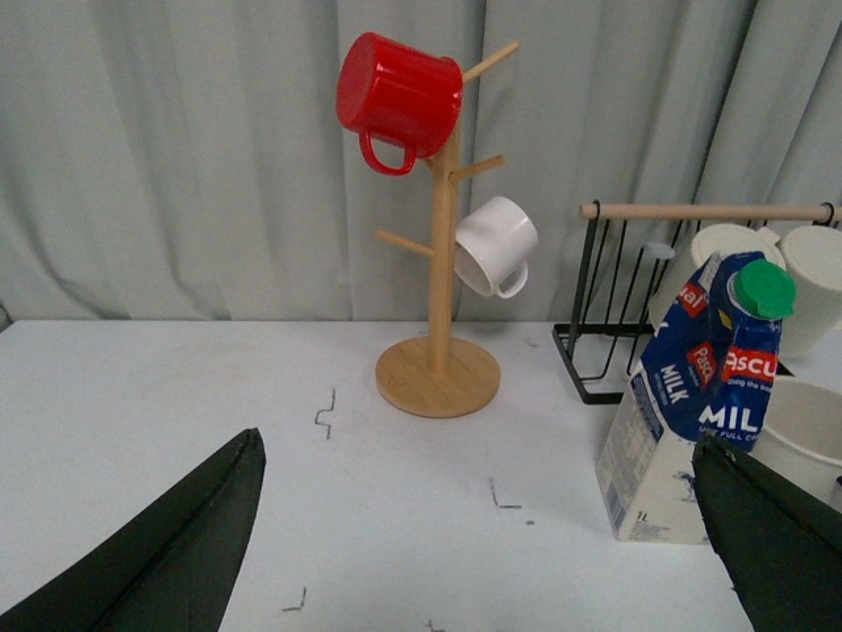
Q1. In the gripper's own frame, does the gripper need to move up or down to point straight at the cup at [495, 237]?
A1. Move the gripper down.

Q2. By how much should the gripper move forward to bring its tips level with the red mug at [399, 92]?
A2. That'd be 30.9cm.

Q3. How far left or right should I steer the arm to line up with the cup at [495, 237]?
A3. Looks like 5.8cm right.

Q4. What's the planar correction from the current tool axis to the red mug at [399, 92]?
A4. Move the gripper 2.3cm left and 2.7cm up.

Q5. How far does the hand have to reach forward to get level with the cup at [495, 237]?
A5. Looks like 36.5cm.

